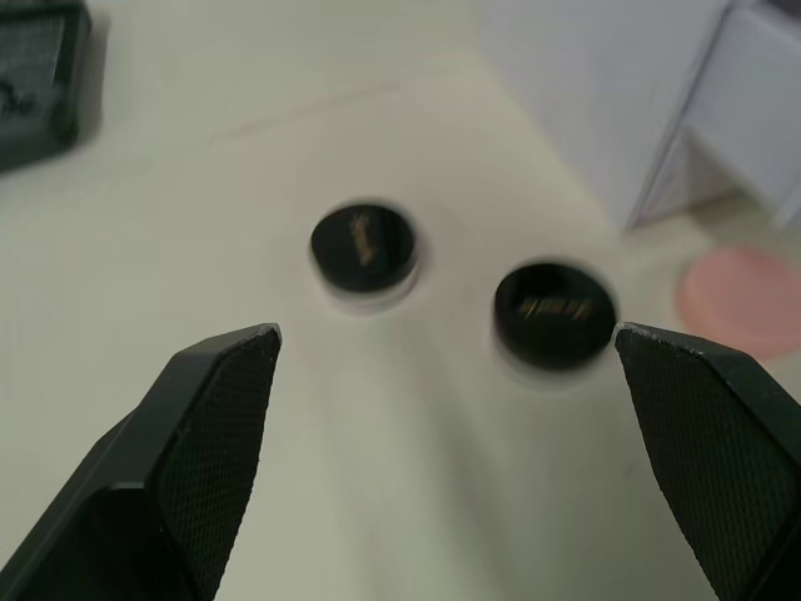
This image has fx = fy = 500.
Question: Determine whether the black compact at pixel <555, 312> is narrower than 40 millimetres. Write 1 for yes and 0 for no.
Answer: 0

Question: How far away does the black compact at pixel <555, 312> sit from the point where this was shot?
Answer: 209 millimetres

